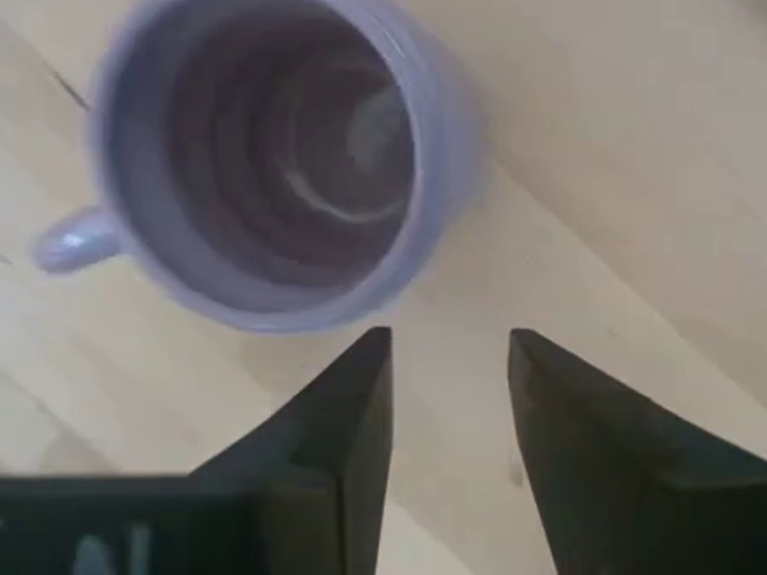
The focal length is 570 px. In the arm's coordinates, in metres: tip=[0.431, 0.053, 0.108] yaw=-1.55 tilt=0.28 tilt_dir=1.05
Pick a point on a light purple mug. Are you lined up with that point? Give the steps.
Light purple mug: at (289, 131)
Where the gripper would land: (507, 245)
Offset right in the picture ≈ -0.075 m
Offset up in the picture ≈ 0.043 m
Picture right, in the arm's axes = (cos(yaw), sin(yaw)) = (cos(-1.55), sin(-1.55)) = (0.021, -1.000)
Picture up, in the arm's axes = (-sin(yaw), cos(yaw)) = (1.000, 0.021)
Move = offset right × picture right + offset up × picture up = -0.075 × (0.021, -1.000) + 0.043 × (1.000, 0.021) = (0.041, 0.076) m
Goal = tip + move = (0.431, 0.053) + (0.041, 0.076) = (0.472, 0.129) m
Distance to move = √(0.041² + 0.076²) = 0.086 m
Lined up (within 0.02 m)? 0.086 ≥ 0.02, so no
